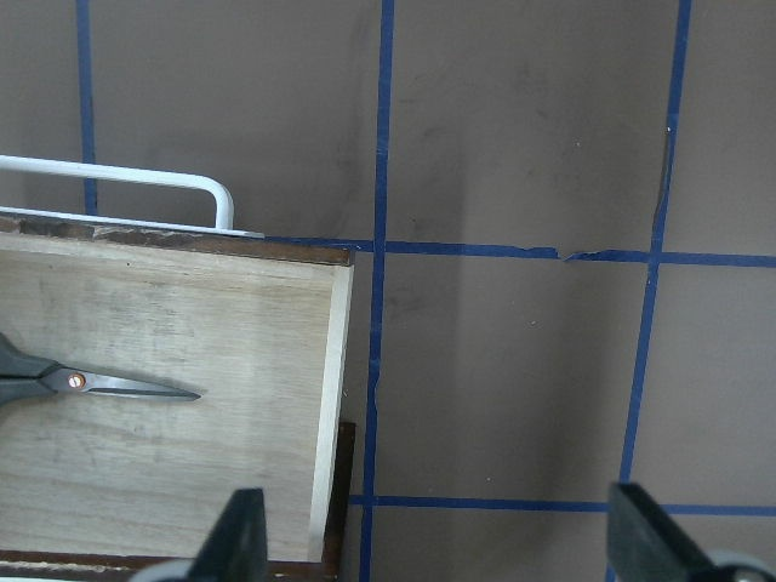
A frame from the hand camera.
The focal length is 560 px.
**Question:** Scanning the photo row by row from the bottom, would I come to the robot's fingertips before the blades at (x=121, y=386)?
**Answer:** yes

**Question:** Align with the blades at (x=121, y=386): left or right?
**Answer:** left

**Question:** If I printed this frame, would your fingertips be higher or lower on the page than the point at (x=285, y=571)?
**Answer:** higher

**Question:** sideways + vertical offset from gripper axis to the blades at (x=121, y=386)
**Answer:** 19.0 cm to the left, 2.3 cm down

